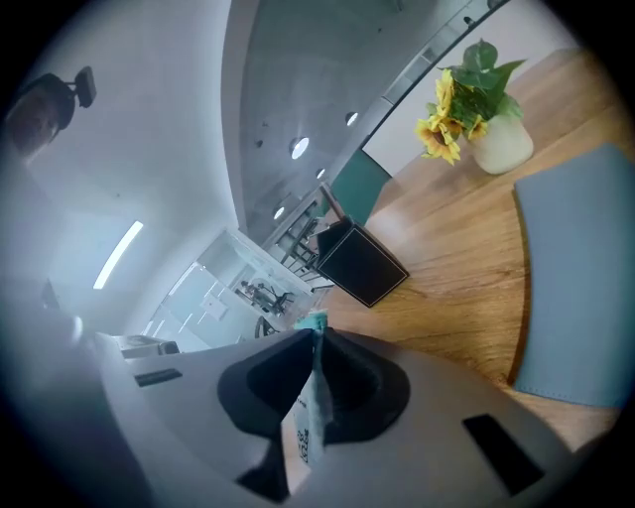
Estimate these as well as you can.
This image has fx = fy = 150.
which nearer the spot at (x=413, y=248) or the spot at (x=221, y=215)	The spot at (x=413, y=248)
lens-to-spot at (x=315, y=162) distance	15 ft
estimated 3D distance, the spot at (x=314, y=124) to the spot at (x=250, y=316)	16 ft
range to the spot at (x=347, y=175)	3 ft
distance the spot at (x=216, y=192) to the spot at (x=221, y=215)	2 ft
the spot at (x=314, y=124) depth (from camera)	11 ft
which farther the spot at (x=250, y=316) or the spot at (x=216, y=192)	The spot at (x=250, y=316)
